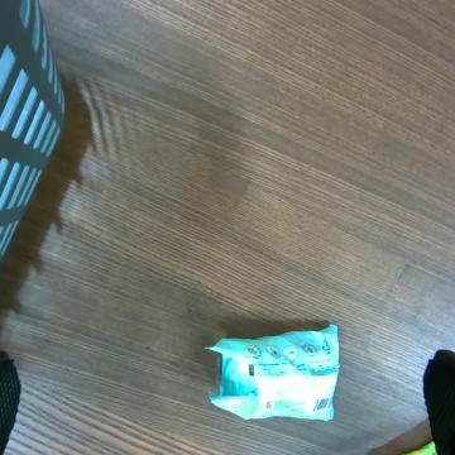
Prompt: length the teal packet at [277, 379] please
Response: Approx. 9.7 centimeters.

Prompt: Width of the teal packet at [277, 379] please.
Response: Approx. 6.0 centimeters.

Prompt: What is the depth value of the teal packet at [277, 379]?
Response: Approx. 31.1 centimeters.

